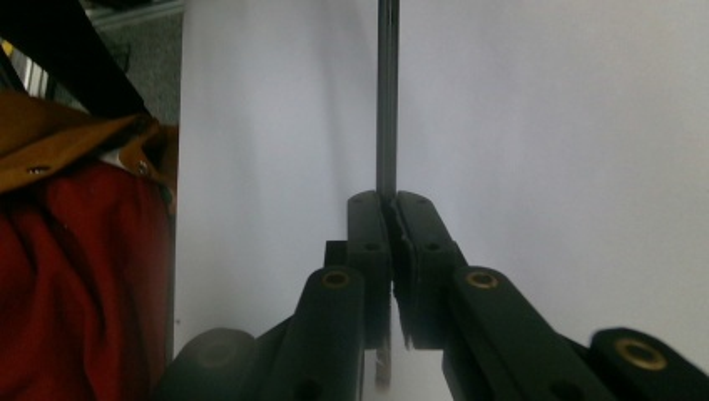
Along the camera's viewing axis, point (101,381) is 21.3 cm out.
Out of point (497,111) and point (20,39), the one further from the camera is point (20,39).
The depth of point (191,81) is 23.2 cm.
